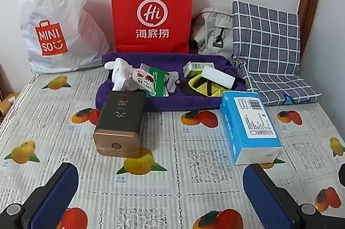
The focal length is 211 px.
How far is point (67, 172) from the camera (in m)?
0.090
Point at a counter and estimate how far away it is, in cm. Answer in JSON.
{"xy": [150, 197], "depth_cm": 32.3}
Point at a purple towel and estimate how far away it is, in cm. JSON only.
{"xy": [164, 99], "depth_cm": 45.9}
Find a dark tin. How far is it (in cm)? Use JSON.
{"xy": [121, 124], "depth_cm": 35.9}
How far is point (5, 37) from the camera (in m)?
0.638
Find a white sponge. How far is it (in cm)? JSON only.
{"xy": [216, 78], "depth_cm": 48.8}
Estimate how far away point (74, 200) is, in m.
0.305
